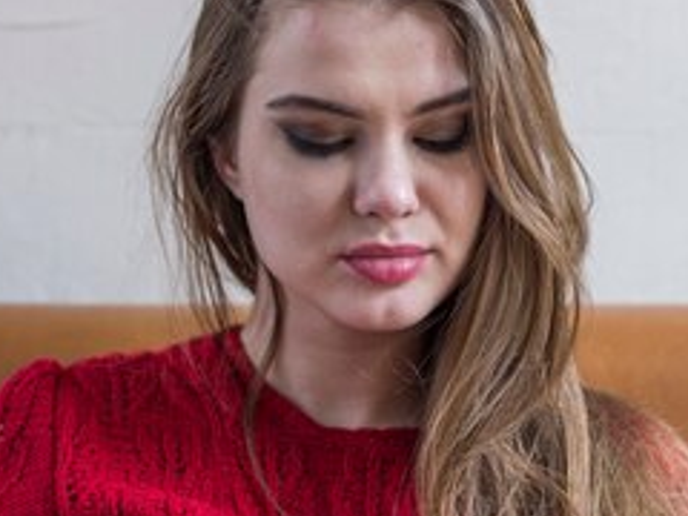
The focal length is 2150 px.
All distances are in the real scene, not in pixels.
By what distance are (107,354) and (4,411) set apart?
12 cm

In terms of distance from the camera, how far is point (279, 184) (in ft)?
4.63

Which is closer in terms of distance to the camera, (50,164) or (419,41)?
(419,41)

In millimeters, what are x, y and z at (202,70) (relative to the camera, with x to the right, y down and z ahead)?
(-97, -129, 1494)

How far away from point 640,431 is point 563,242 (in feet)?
0.46

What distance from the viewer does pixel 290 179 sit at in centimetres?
140

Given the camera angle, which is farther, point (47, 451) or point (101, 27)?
point (101, 27)

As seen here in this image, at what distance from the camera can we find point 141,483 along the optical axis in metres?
1.45

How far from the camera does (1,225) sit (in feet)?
5.78

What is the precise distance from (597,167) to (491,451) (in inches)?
14.7

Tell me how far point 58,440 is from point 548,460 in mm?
332

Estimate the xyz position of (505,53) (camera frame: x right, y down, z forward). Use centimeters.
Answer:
(11, -13, 141)

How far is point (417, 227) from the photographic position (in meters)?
1.39

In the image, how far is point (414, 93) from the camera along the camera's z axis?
1.39 meters

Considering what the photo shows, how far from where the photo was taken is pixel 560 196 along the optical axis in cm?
144

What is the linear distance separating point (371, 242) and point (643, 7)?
1.50 feet

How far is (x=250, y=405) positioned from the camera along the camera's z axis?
149 centimetres

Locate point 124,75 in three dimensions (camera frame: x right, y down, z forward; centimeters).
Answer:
(-18, -15, 177)

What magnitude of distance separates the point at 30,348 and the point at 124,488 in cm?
18

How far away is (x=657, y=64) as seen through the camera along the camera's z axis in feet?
5.68

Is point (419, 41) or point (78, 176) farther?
point (78, 176)
